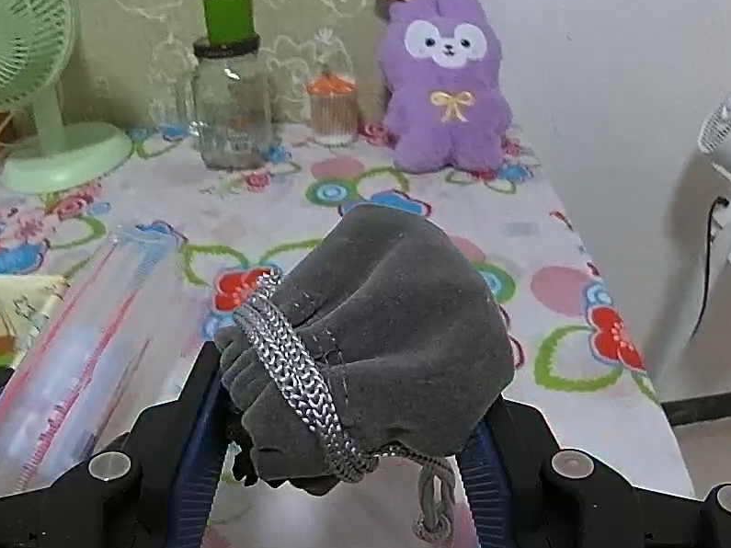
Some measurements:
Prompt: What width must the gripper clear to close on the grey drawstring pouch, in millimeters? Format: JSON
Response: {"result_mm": 51}

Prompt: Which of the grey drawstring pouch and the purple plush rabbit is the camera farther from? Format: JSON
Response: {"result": "purple plush rabbit"}

